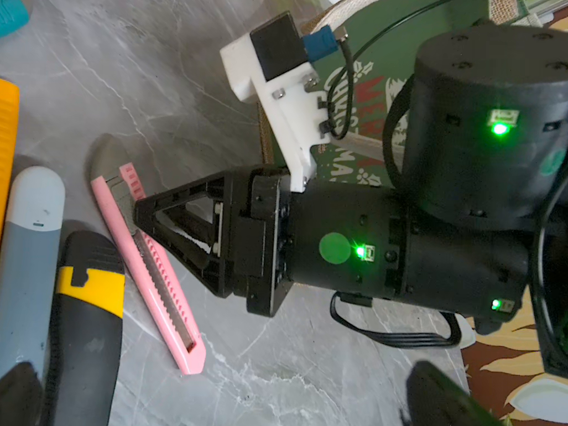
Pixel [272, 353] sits 340 mm from the camera.
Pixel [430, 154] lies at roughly 165 mm from the camera.
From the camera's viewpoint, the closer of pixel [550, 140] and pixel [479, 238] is pixel [550, 140].
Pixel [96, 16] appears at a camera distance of 251 mm.
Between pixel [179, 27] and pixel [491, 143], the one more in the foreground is pixel [491, 143].
